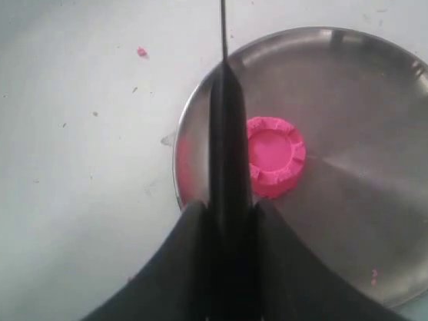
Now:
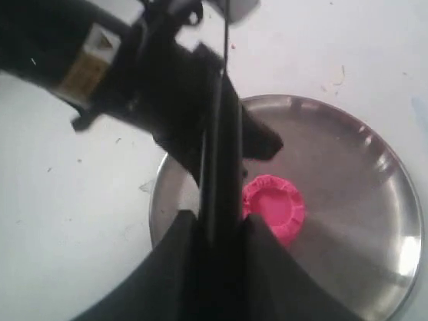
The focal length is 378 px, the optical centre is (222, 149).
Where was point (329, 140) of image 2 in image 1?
[373, 78]
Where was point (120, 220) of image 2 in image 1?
[142, 176]
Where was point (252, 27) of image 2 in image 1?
out of view
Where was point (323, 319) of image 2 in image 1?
on the gripper
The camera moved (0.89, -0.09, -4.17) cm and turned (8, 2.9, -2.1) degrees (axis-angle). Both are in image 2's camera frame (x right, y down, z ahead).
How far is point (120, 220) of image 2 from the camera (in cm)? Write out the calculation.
In image 1: (142, 176)
Lens distortion: small
With the camera's turn undone = (142, 176) rotated by (-8, -2.9, 2.1) degrees = (118, 227)
Shift in y = 227 − 220 = 7 px, too small to triangulate
Depth by eye ≈ 39.4 cm
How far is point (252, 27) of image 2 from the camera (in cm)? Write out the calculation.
In image 1: out of view, so can't triangulate
Depth by eye ≈ 52.5 cm
